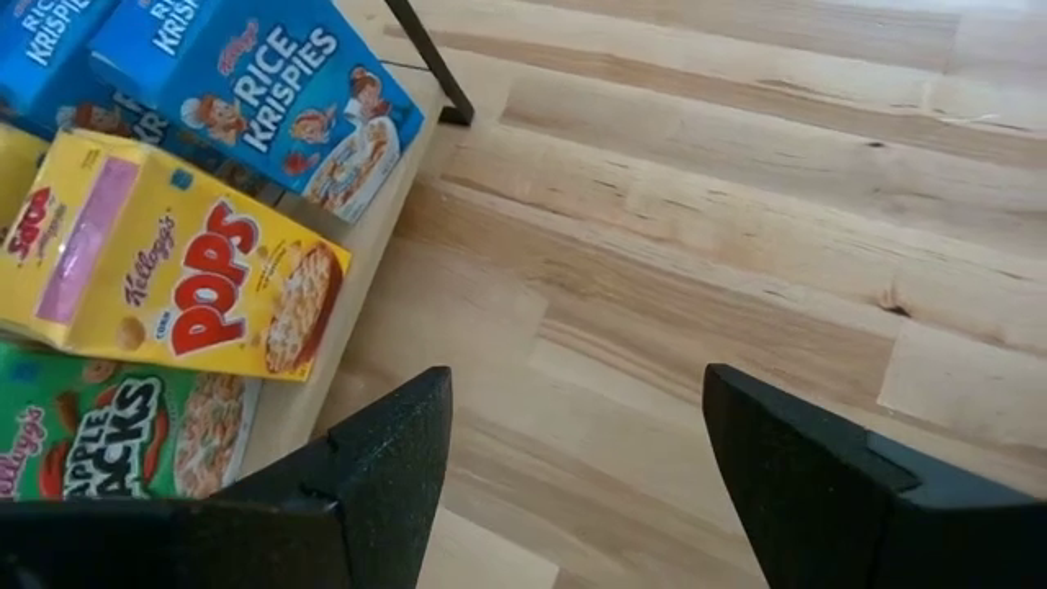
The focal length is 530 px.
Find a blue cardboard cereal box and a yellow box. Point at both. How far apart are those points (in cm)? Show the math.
Blue cardboard cereal box: pixel (259, 71), depth ≈ 20.0 cm
Yellow box: pixel (166, 275), depth ≈ 18.9 cm
Offset across the image ≈ 8.3 cm
Depth offset = 20.0 - 18.9 = 1.1 cm
Distance = √(offset across the image² + depth offset²) = √(8.3² + 1.1²) = 8.4 cm
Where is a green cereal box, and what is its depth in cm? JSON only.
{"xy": [118, 431], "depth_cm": 20.4}
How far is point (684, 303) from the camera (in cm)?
28.4
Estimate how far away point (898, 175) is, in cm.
27.4
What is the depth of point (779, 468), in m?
0.08
